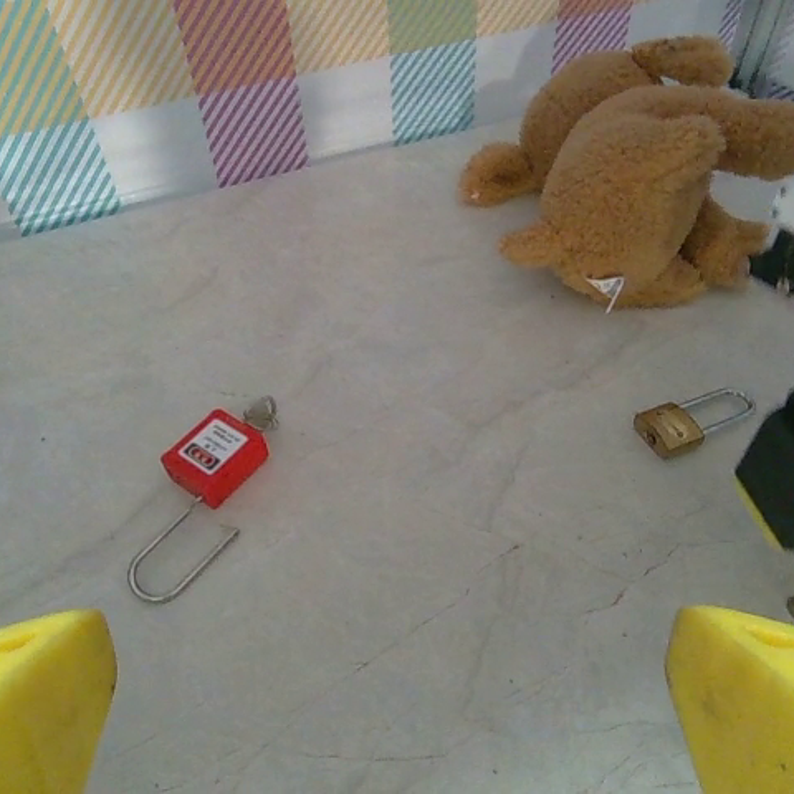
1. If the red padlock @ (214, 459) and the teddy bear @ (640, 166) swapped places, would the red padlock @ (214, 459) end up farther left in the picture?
no
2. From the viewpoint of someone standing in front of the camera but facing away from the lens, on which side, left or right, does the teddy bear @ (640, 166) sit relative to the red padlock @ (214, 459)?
right
